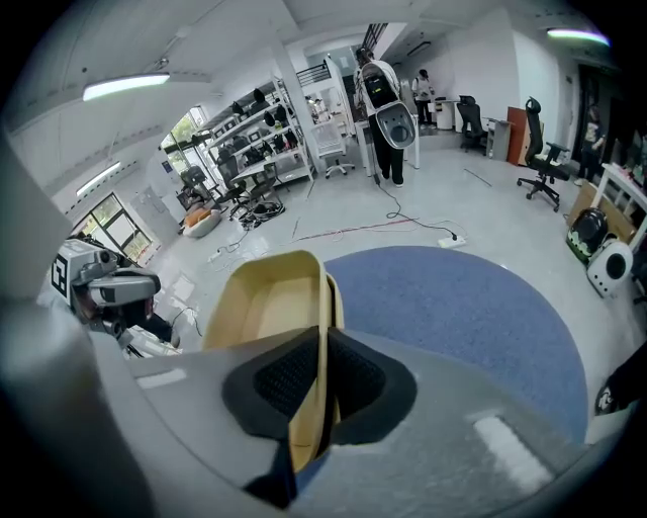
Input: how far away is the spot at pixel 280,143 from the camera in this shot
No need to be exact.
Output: 218 centimetres.
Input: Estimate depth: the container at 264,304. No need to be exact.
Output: 15 centimetres.
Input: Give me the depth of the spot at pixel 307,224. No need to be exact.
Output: 162 centimetres.
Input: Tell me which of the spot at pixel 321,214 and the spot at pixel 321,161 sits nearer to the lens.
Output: The spot at pixel 321,214.
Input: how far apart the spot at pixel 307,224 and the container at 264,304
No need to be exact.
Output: 152 centimetres.
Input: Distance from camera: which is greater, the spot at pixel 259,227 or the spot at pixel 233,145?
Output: The spot at pixel 233,145.
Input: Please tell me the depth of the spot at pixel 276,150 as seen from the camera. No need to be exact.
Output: 225 centimetres.
